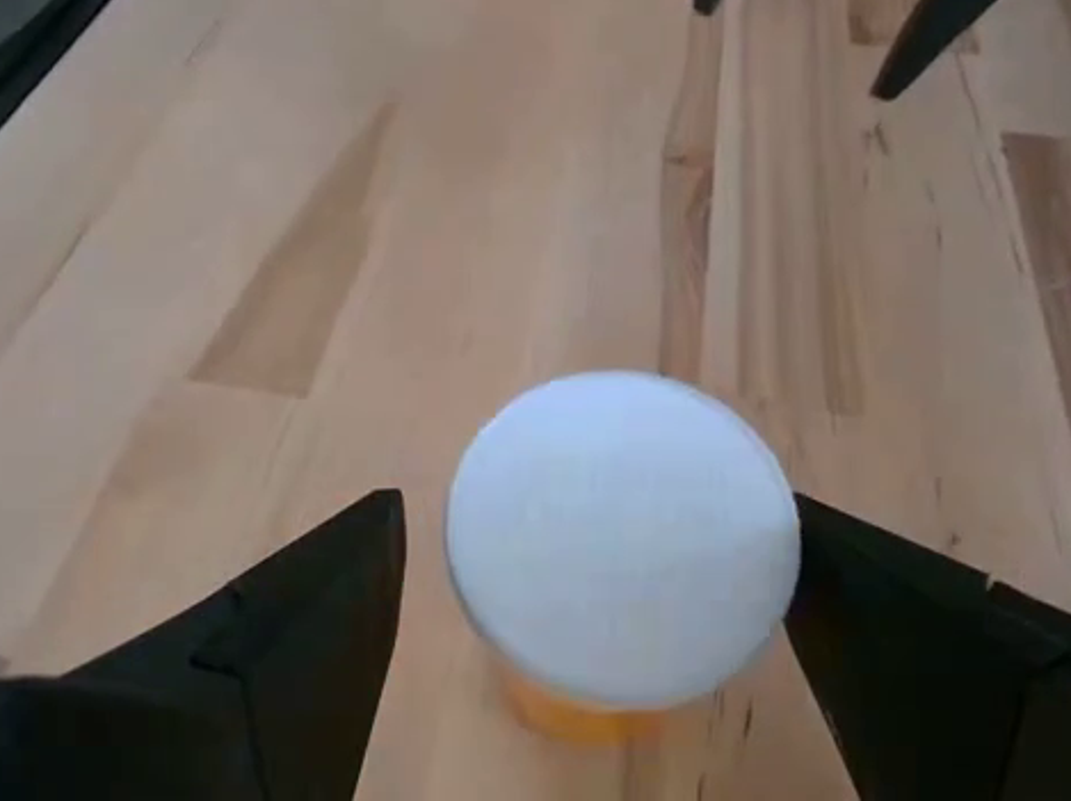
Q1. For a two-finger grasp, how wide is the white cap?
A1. 0.044 m

